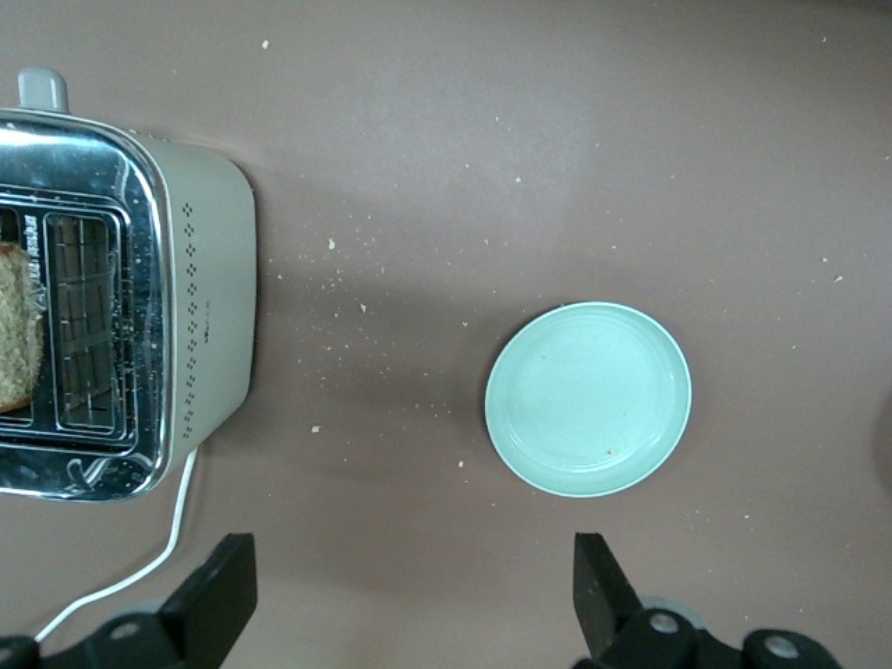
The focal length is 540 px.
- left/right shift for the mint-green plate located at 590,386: right: 6 inches
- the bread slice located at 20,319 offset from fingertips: left: 10 inches / up: 2 inches / forward: 7 inches
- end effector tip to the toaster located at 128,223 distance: 11 inches
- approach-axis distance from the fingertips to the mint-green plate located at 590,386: 14 inches
